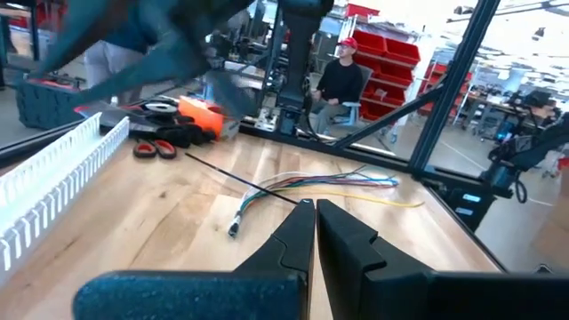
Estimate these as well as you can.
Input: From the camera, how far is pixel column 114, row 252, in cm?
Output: The range from the camera to pixel column 114, row 252 is 30.4 cm.
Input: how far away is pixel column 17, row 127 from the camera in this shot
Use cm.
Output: By my estimate, pixel column 17, row 127 is 238.2 cm from the camera.
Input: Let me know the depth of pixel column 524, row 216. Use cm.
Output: In this image, the depth of pixel column 524, row 216 is roughly 279.3 cm.
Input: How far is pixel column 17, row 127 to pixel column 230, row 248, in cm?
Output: distance from pixel column 17, row 127 to pixel column 230, row 248 is roughly 300.6 cm
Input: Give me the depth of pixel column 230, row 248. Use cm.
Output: The camera depth at pixel column 230, row 248 is 35.1 cm.
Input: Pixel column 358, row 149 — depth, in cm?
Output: Along the camera's viewing axis, pixel column 358, row 149 is 80.3 cm out.
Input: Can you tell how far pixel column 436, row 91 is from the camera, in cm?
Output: Looking through the camera, pixel column 436, row 91 is about 70.4 cm away.
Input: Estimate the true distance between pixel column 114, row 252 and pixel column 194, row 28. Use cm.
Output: The distance from pixel column 114, row 252 to pixel column 194, row 28 is 24.7 cm.
